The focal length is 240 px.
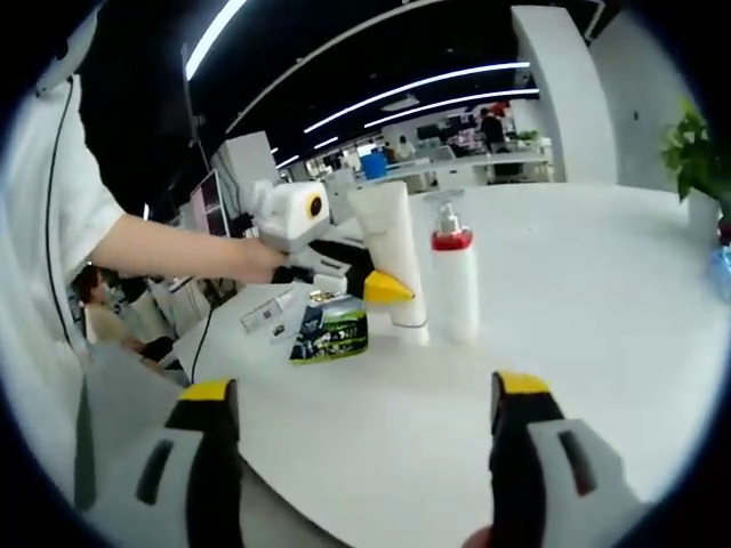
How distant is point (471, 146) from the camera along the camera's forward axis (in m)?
3.984

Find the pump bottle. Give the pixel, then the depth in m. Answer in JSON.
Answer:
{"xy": [454, 285], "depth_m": 0.216}

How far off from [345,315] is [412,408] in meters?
0.201

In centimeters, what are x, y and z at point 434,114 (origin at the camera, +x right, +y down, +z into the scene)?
(170.8, -378.9, 464.4)

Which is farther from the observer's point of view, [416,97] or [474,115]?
[416,97]

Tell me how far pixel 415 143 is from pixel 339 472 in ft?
19.666

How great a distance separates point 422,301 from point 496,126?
13.833 ft

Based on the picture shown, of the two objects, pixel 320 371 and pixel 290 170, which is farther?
pixel 290 170

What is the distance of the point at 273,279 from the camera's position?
27.0 centimetres

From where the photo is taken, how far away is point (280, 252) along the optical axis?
253mm

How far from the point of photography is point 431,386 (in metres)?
0.214

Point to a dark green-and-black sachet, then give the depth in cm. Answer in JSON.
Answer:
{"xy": [331, 328], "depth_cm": 35.2}

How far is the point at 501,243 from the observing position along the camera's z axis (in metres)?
0.426

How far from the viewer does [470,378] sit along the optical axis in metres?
0.204

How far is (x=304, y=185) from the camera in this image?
232 mm

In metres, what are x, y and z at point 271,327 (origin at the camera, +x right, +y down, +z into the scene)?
(-0.170, 0.101, 0.412)

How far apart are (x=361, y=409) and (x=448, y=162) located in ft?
9.616

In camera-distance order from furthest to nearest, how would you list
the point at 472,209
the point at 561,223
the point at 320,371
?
1. the point at 472,209
2. the point at 561,223
3. the point at 320,371

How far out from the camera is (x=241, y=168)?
156.94 inches

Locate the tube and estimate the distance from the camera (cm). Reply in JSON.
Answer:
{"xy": [391, 258], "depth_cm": 22.5}
